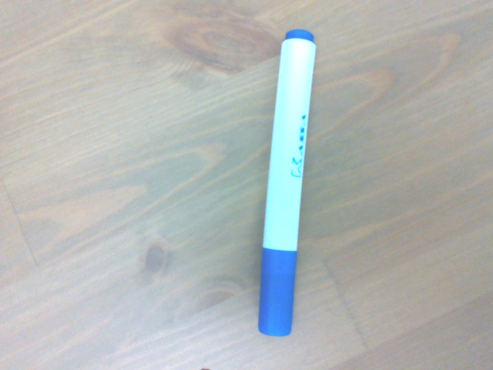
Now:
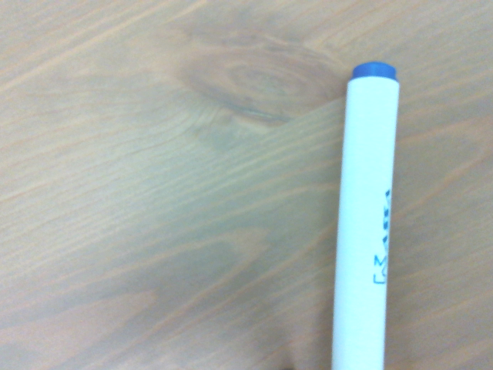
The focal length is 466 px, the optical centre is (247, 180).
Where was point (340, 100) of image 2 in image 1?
[278, 57]
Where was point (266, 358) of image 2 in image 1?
[221, 231]
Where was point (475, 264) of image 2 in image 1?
[369, 172]
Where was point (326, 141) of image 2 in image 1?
[268, 85]
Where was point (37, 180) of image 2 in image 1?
[68, 106]
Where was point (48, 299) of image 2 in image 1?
[73, 187]
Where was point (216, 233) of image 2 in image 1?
[189, 146]
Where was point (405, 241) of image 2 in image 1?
[321, 155]
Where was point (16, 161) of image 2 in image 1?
[54, 93]
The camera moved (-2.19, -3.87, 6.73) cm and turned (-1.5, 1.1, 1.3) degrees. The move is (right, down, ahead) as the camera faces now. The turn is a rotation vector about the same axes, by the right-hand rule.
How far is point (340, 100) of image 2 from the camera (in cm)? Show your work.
Match in image 1: (278, 57)
Lens distortion: small
Corrected for the turn = (278, 57) rotated by (1.5, -1.1, -1.3) degrees = (266, 43)
Parallax in x = 266 − 340 = -74 px
Pixels from centre = 266 − 247 = 19 px
Depth = (focal length × move right − pixels from centre × move ahead) / parallax = (466 × (-2.19) − 19 × 6.73) / (-74) = (-1020.54 − 127.87) / (-74) = -1148.41 / (-74) = 15.5 cm
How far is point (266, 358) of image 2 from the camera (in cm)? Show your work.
Match in image 1: (221, 231)
Lens distortion: small
Corrected for the turn = (221, 231) rotated by (1.5, -1.1, -1.3) degrees = (213, 219)
Parallax in y = 219 − 358 = -139 px
Pixels from centre = 219 − 180 = 39 px
Depth = (focal length × move down − pixels from centre × move ahead) / parallax = (466 × (-3.87) − 39 × 6.73) / (-139) = (-1803.42 − 262.47) / (-139) = -2065.89 / (-139) = 14.9 cm
